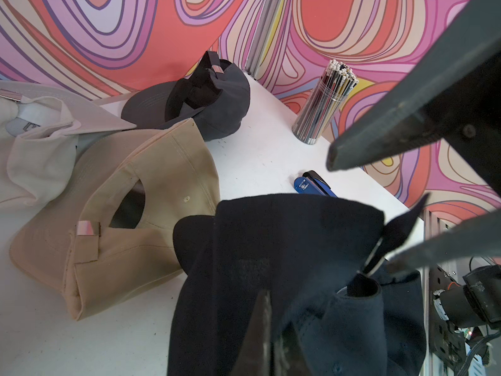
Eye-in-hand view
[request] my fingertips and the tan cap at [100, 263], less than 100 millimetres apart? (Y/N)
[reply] N
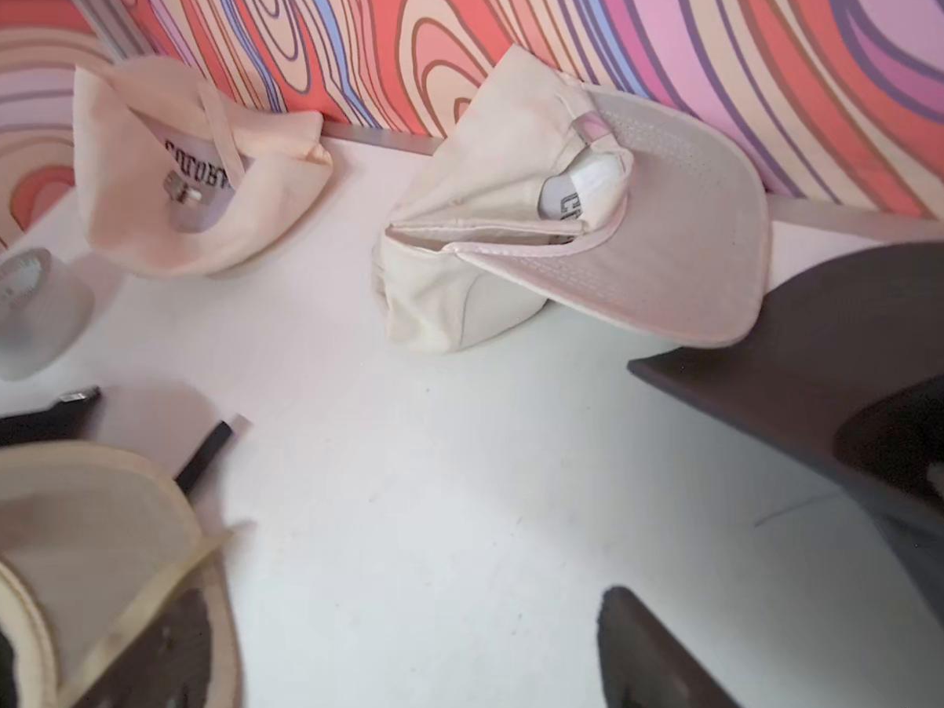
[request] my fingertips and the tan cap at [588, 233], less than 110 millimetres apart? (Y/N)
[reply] N
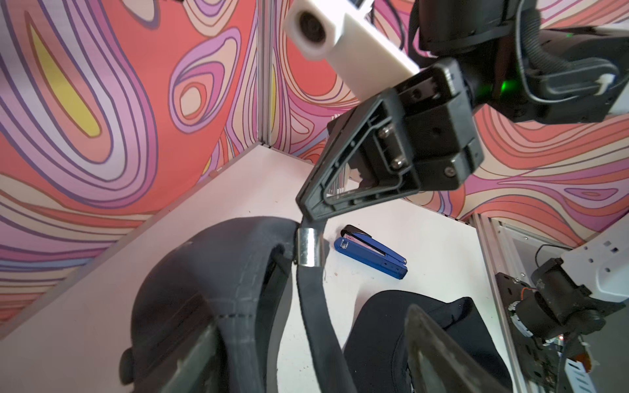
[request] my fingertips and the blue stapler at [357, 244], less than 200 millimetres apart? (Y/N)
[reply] N
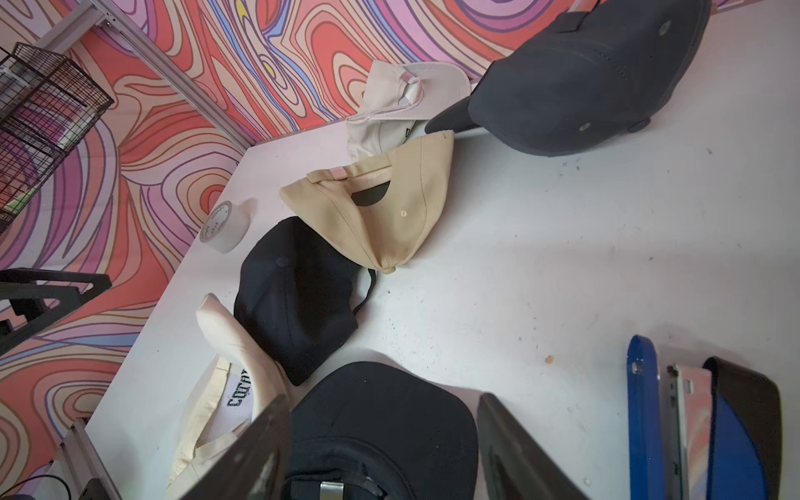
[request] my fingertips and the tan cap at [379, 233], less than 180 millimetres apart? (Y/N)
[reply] N
